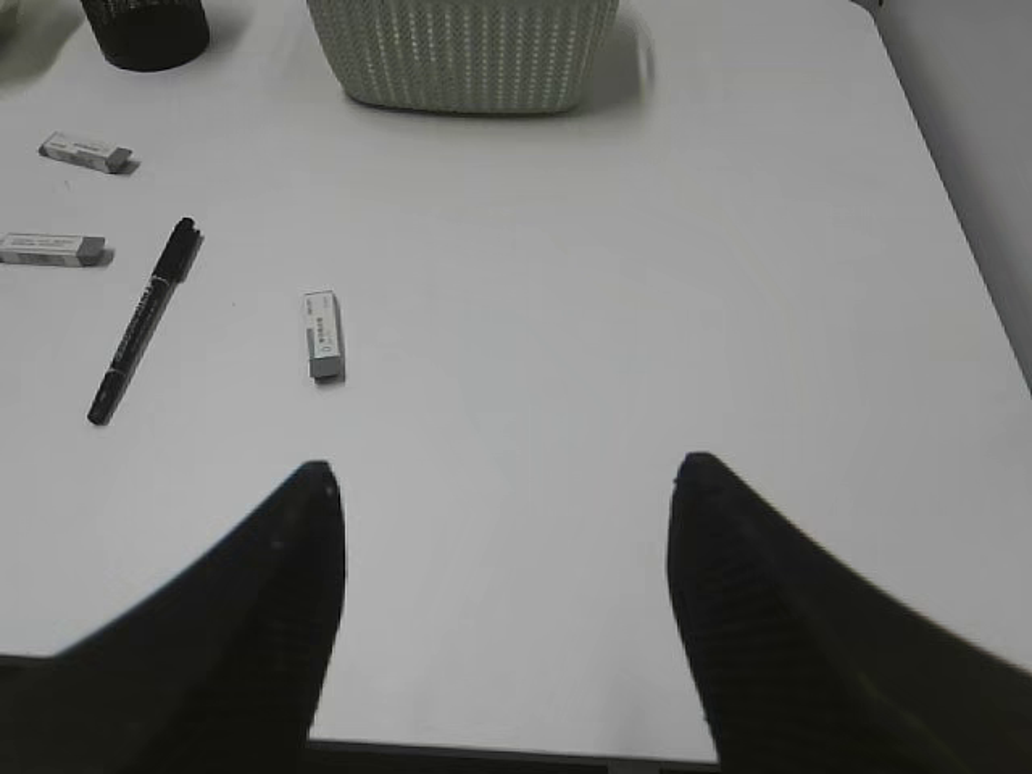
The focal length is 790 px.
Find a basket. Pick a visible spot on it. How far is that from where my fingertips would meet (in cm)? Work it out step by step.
Where the fingertips would meet: at (511, 523), depth ≈ 12.1 cm
Basket: at (470, 49), depth ≈ 49.3 cm
Ahead = object depth − fingertip depth = 49.3 − 12.1 = 37.2 cm
Right of the fingertips ≈ -2.9 cm
Down from the fingertips ≈ -21.7 cm
Distance = √(ahead² + right² + down²) = √(37.2² + (-2.9)² + (-21.7)²) = 43.2 cm
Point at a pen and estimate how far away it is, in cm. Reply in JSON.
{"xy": [142, 321], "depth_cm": 41.7}
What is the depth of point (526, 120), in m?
0.541
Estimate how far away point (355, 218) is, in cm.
47.8
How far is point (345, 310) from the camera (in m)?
0.434
